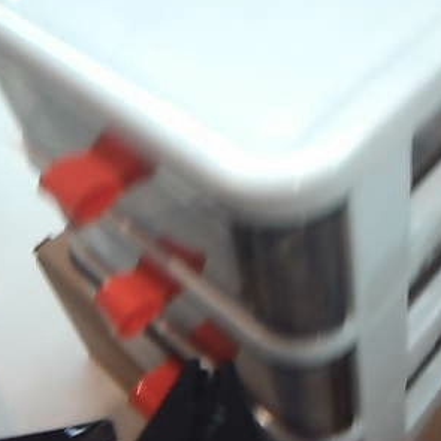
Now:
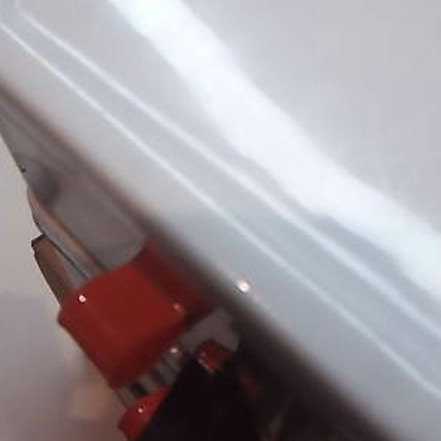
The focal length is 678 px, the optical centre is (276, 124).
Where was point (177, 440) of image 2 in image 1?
on the gripper
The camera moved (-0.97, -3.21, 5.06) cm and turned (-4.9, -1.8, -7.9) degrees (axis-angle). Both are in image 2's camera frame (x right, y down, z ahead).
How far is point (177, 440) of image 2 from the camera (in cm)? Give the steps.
Match in image 1: it moves with the camera, so can't triangulate
Depth ≈ 8.2 cm
